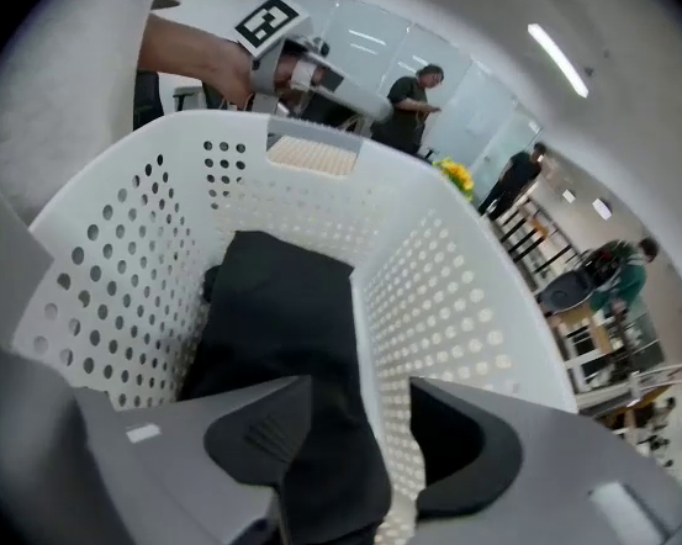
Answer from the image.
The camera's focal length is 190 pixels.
Prompt: Are the camera and point 431,143 separated by more than 4 feet?
Response: yes

Prompt: Looking at this photo, what's the depth of point 500,223, in feet?
Response: Around 9.7 feet.

Prompt: So which is further, point 507,218 or point 474,137?
Response: I'd go with point 507,218.

Prompt: what depth is point 431,128 at
Measure in feet.
Response: Depth: 8.1 feet.

